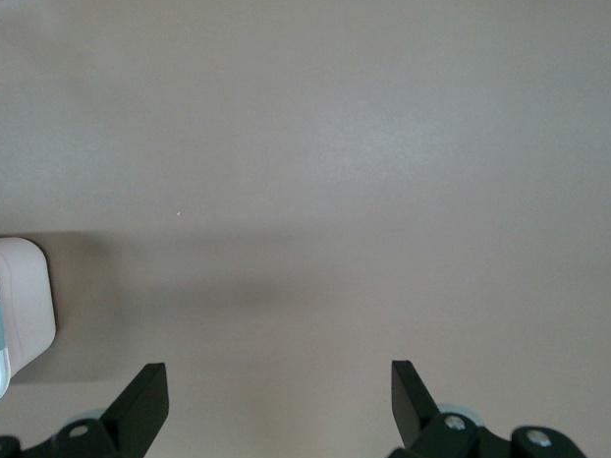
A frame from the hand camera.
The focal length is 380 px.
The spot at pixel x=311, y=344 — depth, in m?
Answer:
Its depth is about 0.619 metres.
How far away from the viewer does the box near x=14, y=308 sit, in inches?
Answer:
It's about 20.4 inches away.
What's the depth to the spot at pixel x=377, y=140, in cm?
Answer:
Close to 57.1 centimetres.
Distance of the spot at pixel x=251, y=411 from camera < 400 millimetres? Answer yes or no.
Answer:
No.
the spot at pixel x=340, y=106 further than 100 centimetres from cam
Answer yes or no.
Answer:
No.
